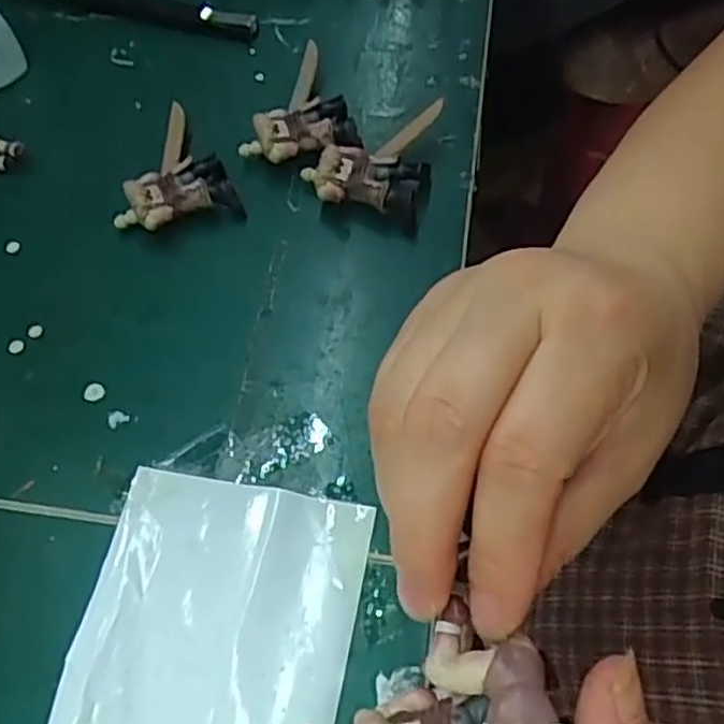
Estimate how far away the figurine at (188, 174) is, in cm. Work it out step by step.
Edge pixels: (114, 217), (245, 216)
True span: about 6.7 cm
Span in pixels = sqrt((245 - 114)^2 + (217 - 216)^2) = 131 px
Focal length: about 750 px
Depth = focal length * true span / span in pixels = 750 * 6.7 / 131 = 38.4 cm
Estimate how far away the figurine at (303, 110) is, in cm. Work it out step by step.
Edge pixels: (239, 146), (363, 146)
True span: about 6.6 cm
Span in pixels = 363 - 239 = 124 px
Depth = focal length * true span / span in pixels = 750 * 6.6 / 124 = 39.9 cm
